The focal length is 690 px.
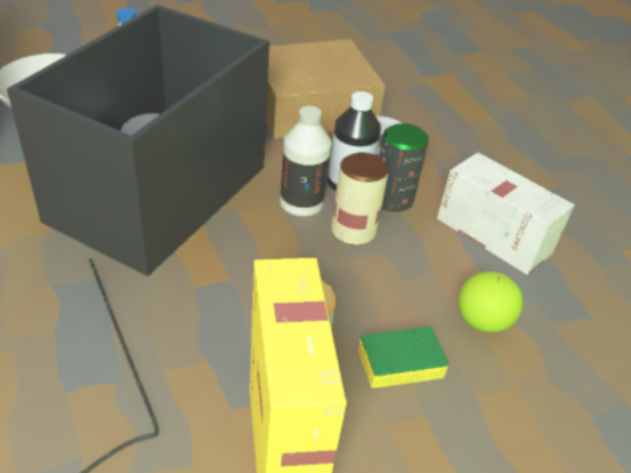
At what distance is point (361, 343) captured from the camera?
841mm

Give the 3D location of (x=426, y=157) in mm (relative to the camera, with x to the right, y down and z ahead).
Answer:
(186, -131, 1181)

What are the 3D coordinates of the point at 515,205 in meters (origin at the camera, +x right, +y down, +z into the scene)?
(0.269, -0.040, 0.952)

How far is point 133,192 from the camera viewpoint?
2.712ft

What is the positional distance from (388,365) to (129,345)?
0.32 meters

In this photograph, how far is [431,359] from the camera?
0.82 metres

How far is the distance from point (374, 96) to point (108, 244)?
0.53 metres

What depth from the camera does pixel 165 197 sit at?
0.89 metres

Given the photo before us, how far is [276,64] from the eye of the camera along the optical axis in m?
1.21

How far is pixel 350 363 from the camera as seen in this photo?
84.4 cm

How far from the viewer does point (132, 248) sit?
89.9 cm

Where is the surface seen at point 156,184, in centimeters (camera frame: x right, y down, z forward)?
(-20.0, -6.5, 85.3)

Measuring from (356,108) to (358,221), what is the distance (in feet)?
0.55

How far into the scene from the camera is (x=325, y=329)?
1.963 ft

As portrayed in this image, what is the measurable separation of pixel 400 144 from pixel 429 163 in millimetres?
197

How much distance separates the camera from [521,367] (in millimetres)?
865
